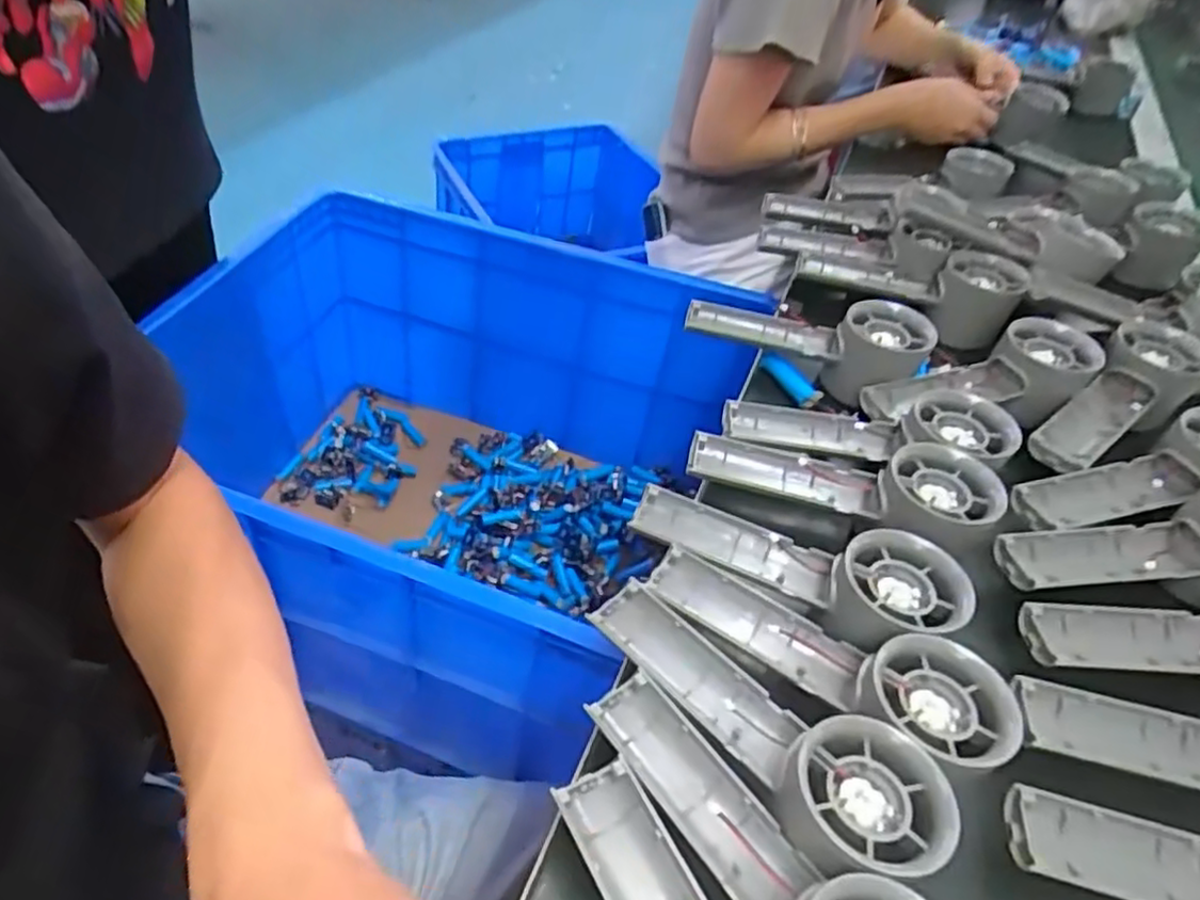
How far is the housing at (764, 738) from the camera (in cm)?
31.0
